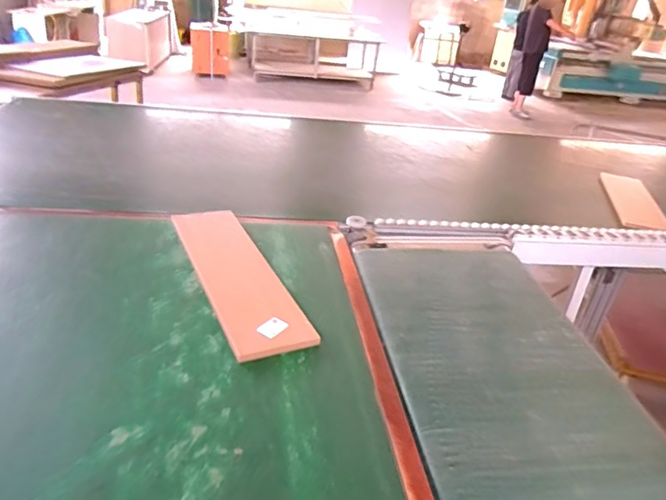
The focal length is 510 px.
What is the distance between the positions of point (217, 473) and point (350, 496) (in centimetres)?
20.7

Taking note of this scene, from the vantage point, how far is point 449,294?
4.282 ft

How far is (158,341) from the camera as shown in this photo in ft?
3.427

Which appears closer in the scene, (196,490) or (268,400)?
(196,490)

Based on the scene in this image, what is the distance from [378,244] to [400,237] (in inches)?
4.24

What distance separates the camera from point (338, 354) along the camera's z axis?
1080mm

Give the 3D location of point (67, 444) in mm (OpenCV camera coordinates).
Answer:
(-418, 307, 809)

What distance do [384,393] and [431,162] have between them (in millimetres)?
1665

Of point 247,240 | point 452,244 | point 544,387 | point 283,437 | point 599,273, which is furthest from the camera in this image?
point 599,273

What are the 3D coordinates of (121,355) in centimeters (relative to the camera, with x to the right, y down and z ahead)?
(-40.8, 20.4, 99.2)

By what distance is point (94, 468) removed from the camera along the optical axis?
0.776 metres

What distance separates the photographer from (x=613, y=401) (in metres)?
1.014

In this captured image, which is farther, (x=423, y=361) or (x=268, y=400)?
(x=423, y=361)

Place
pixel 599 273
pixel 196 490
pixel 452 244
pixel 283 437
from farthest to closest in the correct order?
1. pixel 599 273
2. pixel 452 244
3. pixel 283 437
4. pixel 196 490

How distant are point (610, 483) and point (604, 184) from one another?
6.544 feet

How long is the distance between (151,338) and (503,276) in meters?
0.937

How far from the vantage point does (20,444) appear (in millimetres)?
804

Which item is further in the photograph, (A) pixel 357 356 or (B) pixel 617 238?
(B) pixel 617 238

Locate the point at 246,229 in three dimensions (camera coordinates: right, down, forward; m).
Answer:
(-0.247, -0.059, 1.467)

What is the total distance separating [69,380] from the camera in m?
0.927

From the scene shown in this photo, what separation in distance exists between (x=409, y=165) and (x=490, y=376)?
1.484 metres

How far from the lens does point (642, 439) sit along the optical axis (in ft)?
3.109

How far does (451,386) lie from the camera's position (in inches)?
40.05
